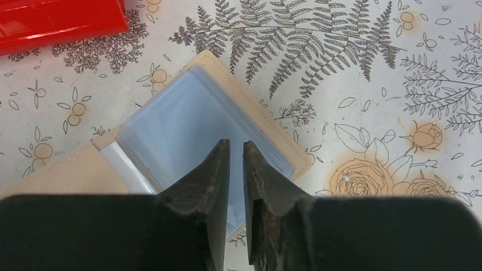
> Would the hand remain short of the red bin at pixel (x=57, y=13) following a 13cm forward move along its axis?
no
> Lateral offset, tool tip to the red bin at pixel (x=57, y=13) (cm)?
10.6cm to the left
